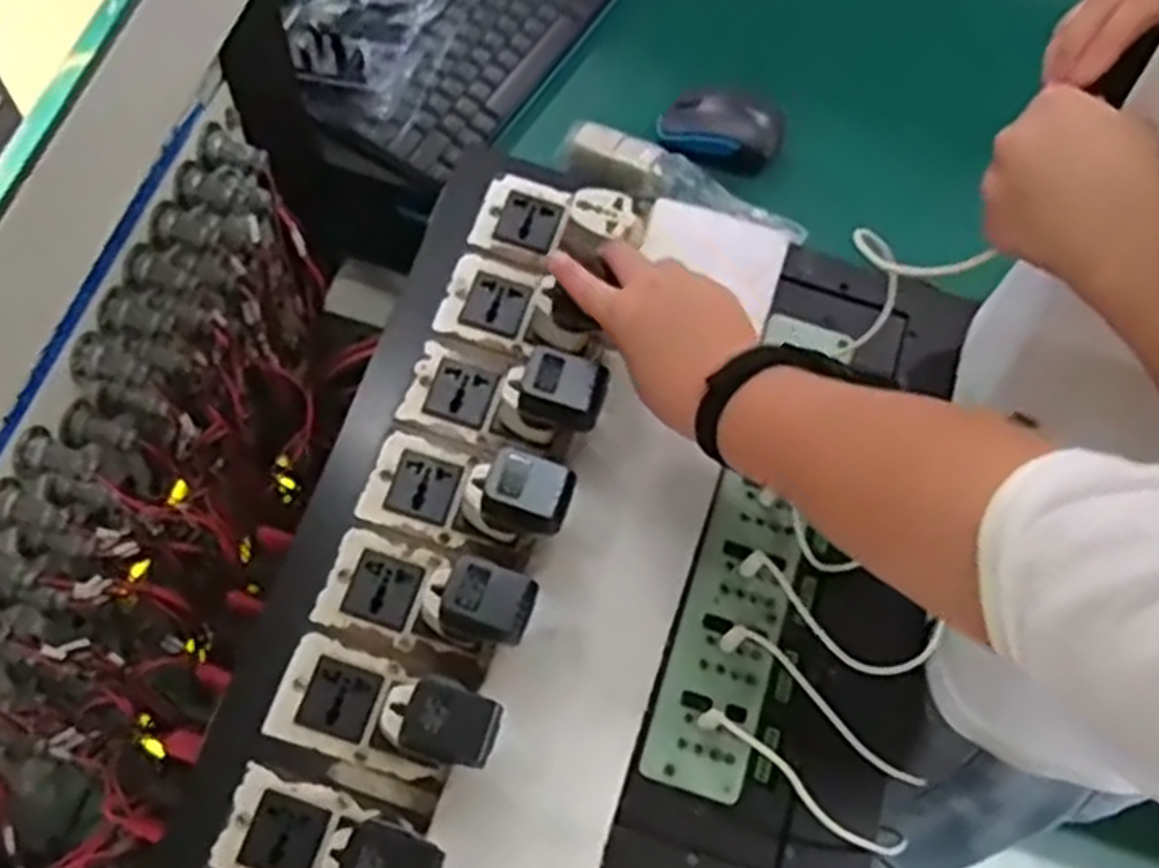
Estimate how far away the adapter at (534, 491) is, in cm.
55.5
